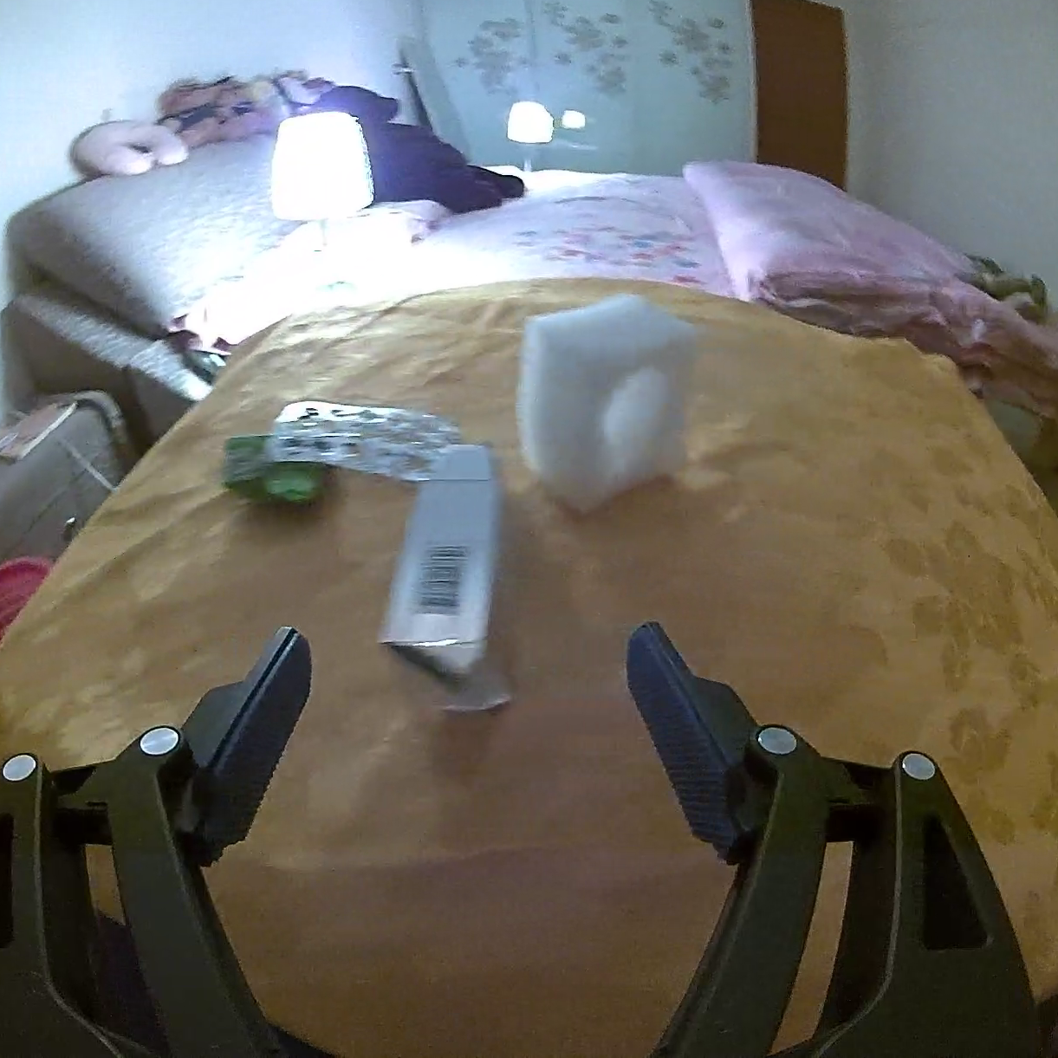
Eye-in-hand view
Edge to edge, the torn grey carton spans thirty-three millimetres.
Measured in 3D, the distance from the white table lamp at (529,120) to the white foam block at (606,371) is two thousand four hundred forty-nine millimetres.
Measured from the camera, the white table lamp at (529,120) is one thousand nine hundred sixty-one millimetres away.
